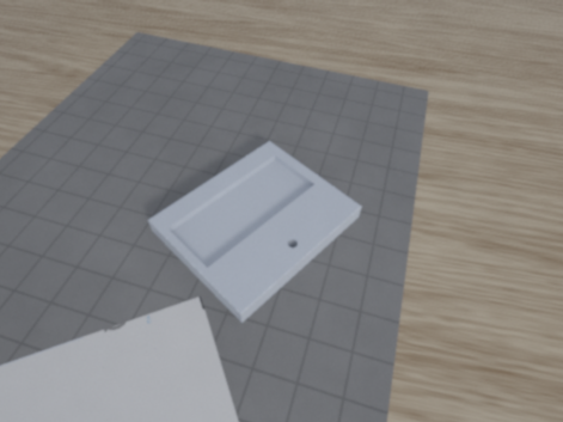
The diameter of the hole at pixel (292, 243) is 0.006 m.
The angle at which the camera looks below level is 52 deg.
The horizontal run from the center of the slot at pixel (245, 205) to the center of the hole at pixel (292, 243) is 0.044 m.
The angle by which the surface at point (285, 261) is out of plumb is 90 deg.
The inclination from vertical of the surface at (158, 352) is 90 deg.
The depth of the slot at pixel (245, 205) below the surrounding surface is 0.005 m.
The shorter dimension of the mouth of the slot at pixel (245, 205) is 0.040 m.
